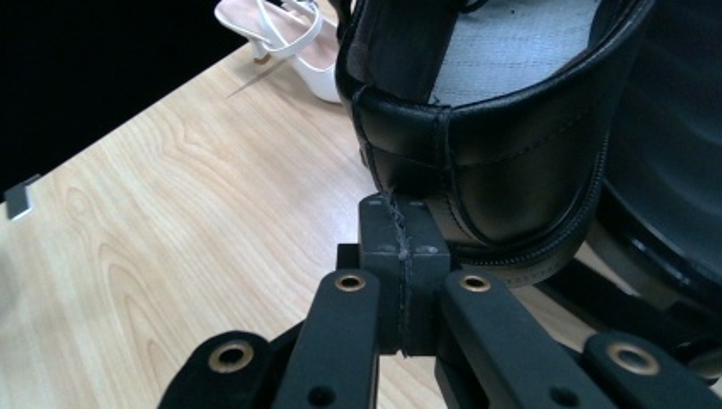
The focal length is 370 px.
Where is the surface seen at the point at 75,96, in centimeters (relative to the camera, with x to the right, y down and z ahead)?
(-39.4, -14.9, 50.9)

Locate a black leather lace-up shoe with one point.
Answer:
(496, 138)

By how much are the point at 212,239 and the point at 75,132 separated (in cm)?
36.1

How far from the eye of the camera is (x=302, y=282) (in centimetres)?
27.7

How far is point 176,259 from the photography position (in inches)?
12.14

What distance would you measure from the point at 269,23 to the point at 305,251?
0.234m

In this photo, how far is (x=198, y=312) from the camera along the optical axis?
278mm

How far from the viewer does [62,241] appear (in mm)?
344

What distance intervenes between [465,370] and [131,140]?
17.48 inches

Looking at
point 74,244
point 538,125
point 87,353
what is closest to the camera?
point 538,125

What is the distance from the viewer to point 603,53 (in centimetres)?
7.4

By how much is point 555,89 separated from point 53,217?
0.449 meters

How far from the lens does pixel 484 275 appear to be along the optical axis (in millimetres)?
75

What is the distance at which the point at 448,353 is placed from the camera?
0.076 metres

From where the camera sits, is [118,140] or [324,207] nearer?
[324,207]

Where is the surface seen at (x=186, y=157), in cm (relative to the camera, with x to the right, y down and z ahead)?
(-17.6, -4.7, 37.4)

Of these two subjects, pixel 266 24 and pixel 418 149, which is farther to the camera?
pixel 266 24

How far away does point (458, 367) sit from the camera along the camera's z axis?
72 mm
